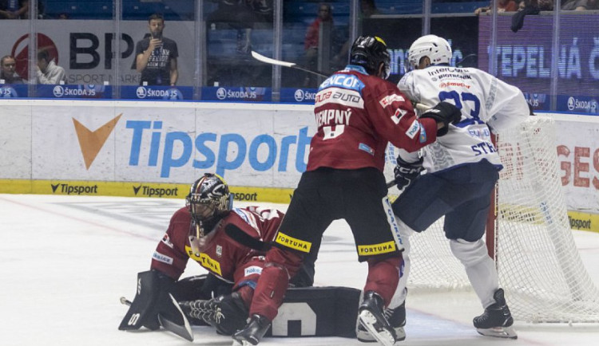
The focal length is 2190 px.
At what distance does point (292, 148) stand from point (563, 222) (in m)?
8.69

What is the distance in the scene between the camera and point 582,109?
16359 millimetres

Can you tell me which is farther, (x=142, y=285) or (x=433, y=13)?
(x=433, y=13)

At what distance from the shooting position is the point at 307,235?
27.0 feet

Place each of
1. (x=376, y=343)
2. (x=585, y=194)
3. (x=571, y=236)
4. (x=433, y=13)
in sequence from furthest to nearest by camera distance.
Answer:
(x=433, y=13) > (x=585, y=194) > (x=571, y=236) > (x=376, y=343)

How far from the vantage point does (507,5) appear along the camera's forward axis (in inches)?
709

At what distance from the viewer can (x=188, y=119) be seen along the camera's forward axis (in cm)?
1962

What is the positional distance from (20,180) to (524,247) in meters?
10.4

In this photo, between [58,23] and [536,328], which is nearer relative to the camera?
[536,328]

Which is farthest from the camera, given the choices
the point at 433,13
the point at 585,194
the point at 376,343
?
the point at 433,13

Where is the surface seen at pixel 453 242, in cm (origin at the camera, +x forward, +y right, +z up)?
(916, 64, -29)

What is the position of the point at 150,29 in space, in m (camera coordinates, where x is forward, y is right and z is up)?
(20.30, -1.38, 1.34)

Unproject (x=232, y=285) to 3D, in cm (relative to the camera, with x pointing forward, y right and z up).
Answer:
(920, -28, -47)

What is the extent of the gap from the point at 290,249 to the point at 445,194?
0.86 m

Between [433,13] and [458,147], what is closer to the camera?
[458,147]

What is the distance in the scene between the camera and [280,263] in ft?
27.3

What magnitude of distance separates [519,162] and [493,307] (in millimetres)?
1728

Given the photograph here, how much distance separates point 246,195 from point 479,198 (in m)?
10.6

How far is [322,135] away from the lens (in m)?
8.35

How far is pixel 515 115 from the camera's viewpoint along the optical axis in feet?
30.2

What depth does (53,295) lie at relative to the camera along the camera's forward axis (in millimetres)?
10844

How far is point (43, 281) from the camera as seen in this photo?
11672 millimetres

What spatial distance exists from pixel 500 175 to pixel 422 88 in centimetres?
204
